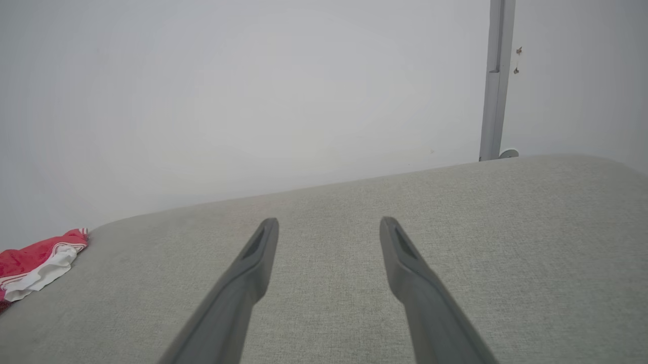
Depth comparison of point x=483, y=168 and point x=304, y=296: the farther is point x=483, y=168.
Measured in 3D, the distance from point x=304, y=296 to point x=89, y=304 is 33.4cm.
Point x=89, y=304 has a depth from the camera of 34.7cm.
